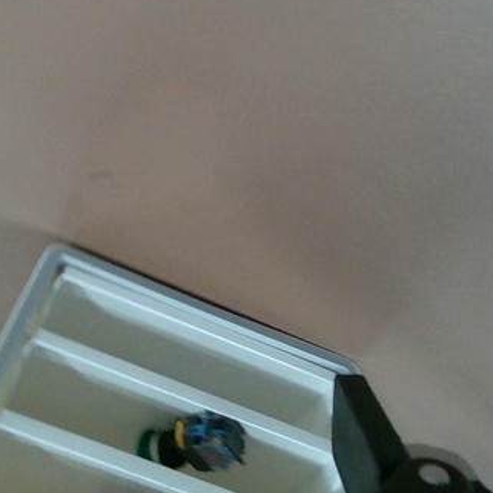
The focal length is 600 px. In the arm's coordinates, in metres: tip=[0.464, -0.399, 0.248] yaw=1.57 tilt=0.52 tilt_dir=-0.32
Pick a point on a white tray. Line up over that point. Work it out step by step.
White tray: pixel (69, 337)
Where the gripper would land: (247, 57)
Gap right in the picture ≈ -0.130 m
Gap up in the picture ≈ -0.217 m
Picture right, in the arm's axes = (cos(yaw), sin(yaw)) = (cos(1.57), sin(1.57)) = (0.001, 1.000)
Picture up, in the arm's axes = (-sin(yaw), cos(yaw)) = (-1.000, 0.001)
Move = gap right × picture right + gap up × picture up = -0.130 × (0.001, 1.000) + (-0.217) × (-1.000, 0.001) = (0.217, -0.130) m
New position = tip + move = (0.464, -0.399) + (0.217, -0.130) = (0.681, -0.529) m
Length of the move = √(0.217² + (-0.130)²) = 0.253 m
Already lined up (within 0.02 m)? 0.253 ≥ 0.02, so no
